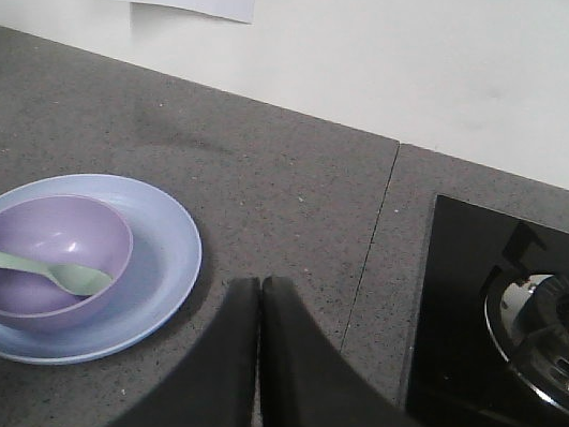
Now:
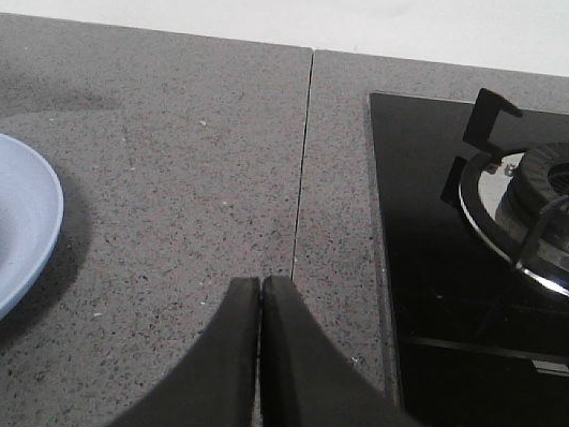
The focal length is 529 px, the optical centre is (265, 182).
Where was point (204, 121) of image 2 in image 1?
[301, 197]
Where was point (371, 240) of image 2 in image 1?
[408, 323]
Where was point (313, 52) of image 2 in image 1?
[399, 145]
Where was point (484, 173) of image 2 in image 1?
[513, 284]
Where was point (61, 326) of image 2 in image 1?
[189, 339]
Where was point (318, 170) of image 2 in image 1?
[381, 255]
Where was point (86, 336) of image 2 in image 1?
hidden
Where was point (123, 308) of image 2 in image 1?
hidden
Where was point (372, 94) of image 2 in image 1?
[439, 196]
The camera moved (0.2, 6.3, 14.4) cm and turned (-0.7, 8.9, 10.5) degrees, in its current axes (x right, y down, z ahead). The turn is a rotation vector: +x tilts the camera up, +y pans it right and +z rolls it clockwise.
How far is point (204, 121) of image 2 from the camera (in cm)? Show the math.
In image 1: (301, 197)
Lens distortion: small
Without the rotation = (301, 197) rotated by (0.7, -8.9, -10.5) degrees = (221, 191)
Shift in y = 191 − 121 = 70 px
Pixels from centre = 191 − 182 = 9 px
Depth = (focal length × move down − pixels from centre × move ahead) ÷ shift = (529 × 6.3 − 9 × 14.4) ÷ 70 = (3332.7 − 129.6) ÷ 70 = 3203.1 ÷ 70 = 45.8 cm
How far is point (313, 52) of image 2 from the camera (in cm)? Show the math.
In image 1: (399, 145)
Lens distortion: small
Without the rotation = (399, 145) rotated by (0.7, -8.9, -10.5) degrees = (305, 124)
Shift in y = 124 − 52 = 72 px
Pixels from centre = 124 − 182 = -58 px
Depth = (focal length × move down − pixels from centre × move ahead) ÷ shift = (529 × 6.3 − (-58) × 14.4) ÷ 72 = (3332.7 − (-835.2)) ÷ 72 = 4167.9 ÷ 72 = 57.9 cm
